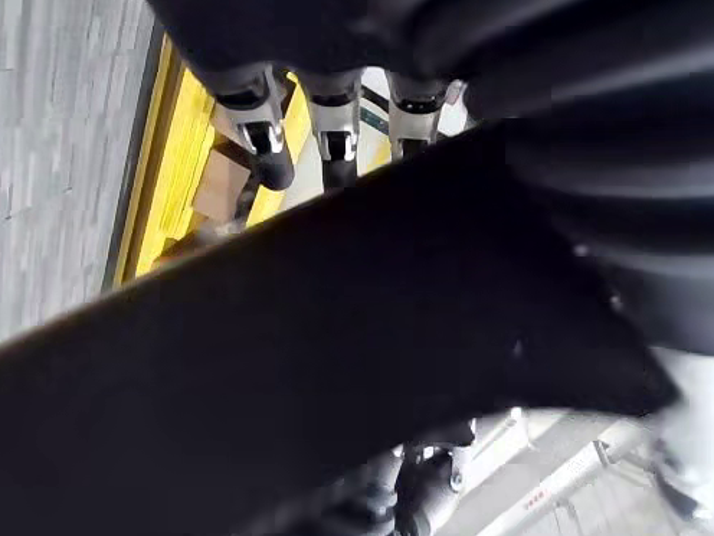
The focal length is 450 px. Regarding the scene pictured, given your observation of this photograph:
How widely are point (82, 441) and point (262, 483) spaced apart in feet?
0.126

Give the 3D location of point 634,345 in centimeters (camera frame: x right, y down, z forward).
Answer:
(5.7, 1.6, 8.8)

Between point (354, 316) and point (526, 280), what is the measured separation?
38 millimetres

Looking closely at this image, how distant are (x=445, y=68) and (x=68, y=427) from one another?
3.93 inches

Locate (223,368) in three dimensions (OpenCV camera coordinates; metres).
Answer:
(-0.028, 0.022, 0.095)

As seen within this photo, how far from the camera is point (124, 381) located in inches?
3.74

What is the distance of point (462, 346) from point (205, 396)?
5.6 cm

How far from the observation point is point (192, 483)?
0.090 metres

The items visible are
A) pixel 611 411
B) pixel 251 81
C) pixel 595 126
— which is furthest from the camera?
pixel 251 81

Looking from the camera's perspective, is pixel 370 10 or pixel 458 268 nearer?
pixel 370 10

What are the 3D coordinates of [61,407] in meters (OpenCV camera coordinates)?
(-0.061, 0.029, 0.094)

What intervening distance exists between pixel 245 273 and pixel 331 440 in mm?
41

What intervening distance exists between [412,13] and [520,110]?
0.071ft

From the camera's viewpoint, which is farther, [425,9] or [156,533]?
[156,533]

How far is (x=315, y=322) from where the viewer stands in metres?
0.097

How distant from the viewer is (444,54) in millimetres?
69

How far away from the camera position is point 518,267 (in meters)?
0.095

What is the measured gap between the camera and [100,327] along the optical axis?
9.7cm

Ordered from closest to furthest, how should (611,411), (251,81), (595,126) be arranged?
(595,126) → (611,411) → (251,81)

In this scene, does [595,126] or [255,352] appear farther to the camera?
[255,352]

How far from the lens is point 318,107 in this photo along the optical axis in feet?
0.513

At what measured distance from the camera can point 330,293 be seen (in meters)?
0.098

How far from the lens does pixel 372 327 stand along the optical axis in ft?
0.314
